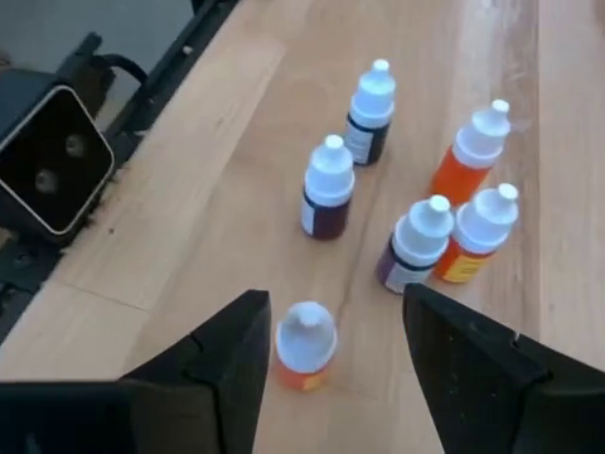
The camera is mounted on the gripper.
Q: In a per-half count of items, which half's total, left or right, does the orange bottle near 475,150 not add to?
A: left
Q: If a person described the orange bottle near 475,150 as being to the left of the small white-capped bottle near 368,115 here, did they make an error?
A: yes
